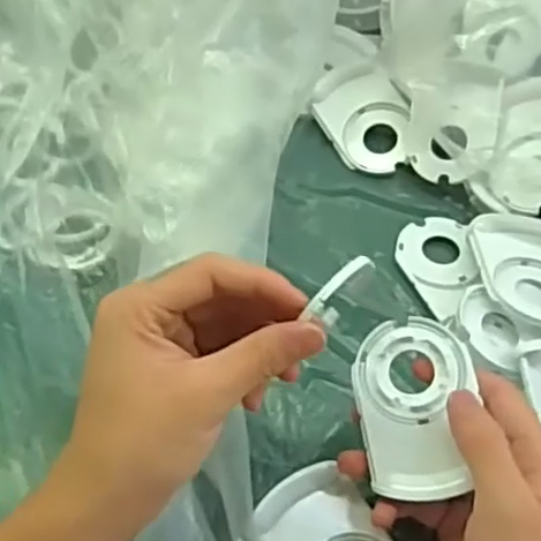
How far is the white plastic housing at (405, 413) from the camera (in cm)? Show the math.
Edge pixels: (410, 316), (444, 500)
Real size ≈ 9.0 cm
Apparent size = √((444 - 410)² + (500 - 316)²) = 187 px
Focal length ≈ 770 px
Depth = focal length · real size / apparent size = 770 · 9.0 / 187 = 37.1 cm
